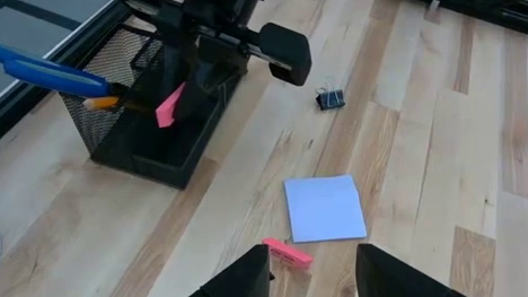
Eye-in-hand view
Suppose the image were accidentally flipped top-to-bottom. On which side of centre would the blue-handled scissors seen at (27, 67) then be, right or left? left
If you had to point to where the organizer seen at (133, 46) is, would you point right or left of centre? left
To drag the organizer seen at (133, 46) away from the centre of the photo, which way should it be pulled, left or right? left
